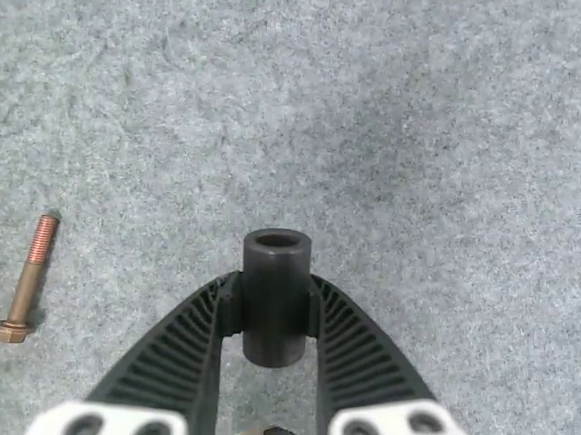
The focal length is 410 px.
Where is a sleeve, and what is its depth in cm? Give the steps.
Position in the image: (277, 273)
Endpoints: (276, 228), (276, 367)
Span in the image = 367 - 228 = 139 px
Actual span ≈ 4.4 cm
Depth = focal length × actual span / span in the image = 410 × 4.4 / 139 = 13.0 cm
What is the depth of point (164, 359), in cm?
9.1
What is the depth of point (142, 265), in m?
0.253
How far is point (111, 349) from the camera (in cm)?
24.9
